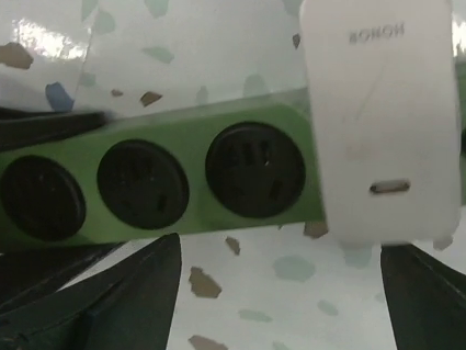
1. If the image's left-right axis were reversed, which side of the long green plastic power strip at column 196, row 187 would the white rectangular plastic plug block at column 385, row 121 be on: right or left?
Left.
2. To swap the white rectangular plastic plug block at column 385, row 121 and the long green plastic power strip at column 196, row 187, which way should someone at the camera slide the white rectangular plastic plug block at column 385, row 121, right or left?
Left.
3. If a second camera were placed far out along the first camera's view direction, facing back at it, which object would it see as more distant, the white rectangular plastic plug block at column 385, row 121 or the long green plastic power strip at column 196, row 187?
The white rectangular plastic plug block.
